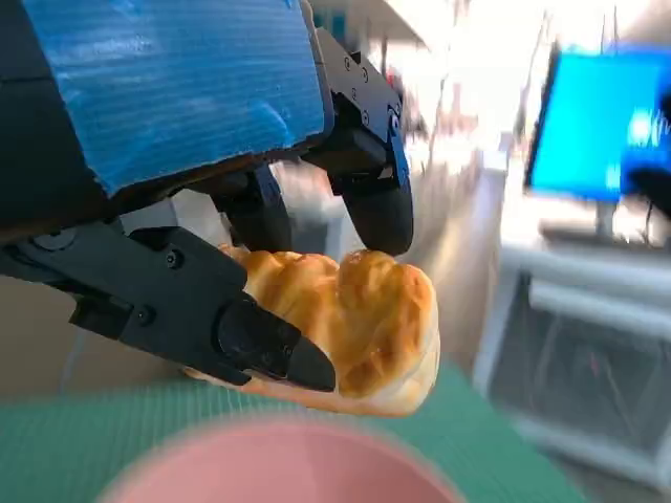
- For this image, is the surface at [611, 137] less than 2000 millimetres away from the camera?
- Yes
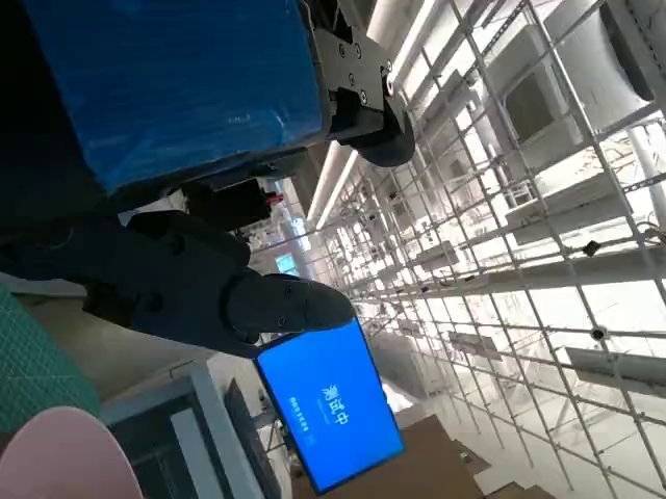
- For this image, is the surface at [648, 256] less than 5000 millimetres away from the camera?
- Yes
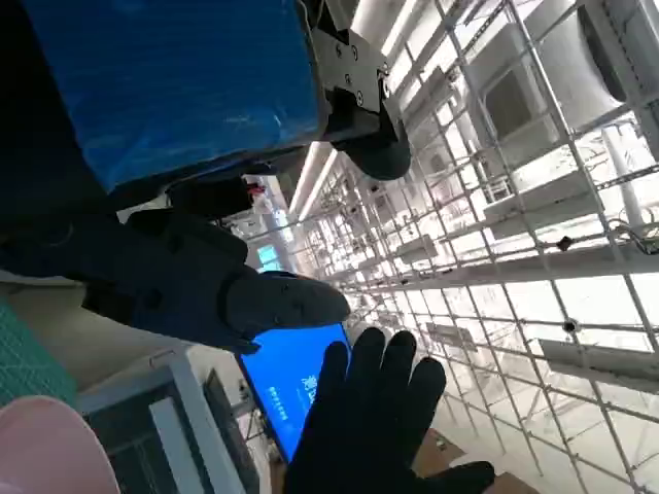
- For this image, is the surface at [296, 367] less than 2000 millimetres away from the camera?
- Yes
